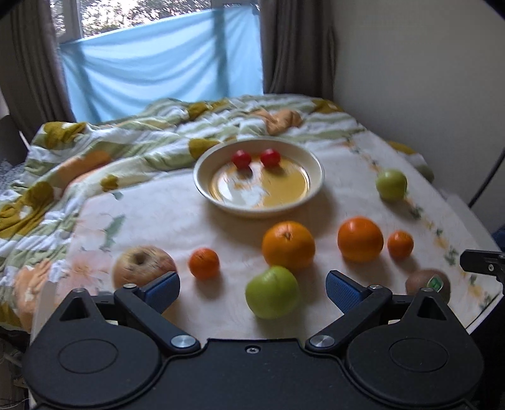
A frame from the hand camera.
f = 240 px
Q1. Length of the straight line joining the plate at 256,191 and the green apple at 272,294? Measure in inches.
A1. 7.3

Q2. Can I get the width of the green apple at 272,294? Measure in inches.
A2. 2.0

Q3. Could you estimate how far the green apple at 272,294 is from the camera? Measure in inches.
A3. 8.0

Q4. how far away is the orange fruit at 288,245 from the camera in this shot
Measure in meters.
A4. 0.235

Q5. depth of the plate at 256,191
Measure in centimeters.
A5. 35.3

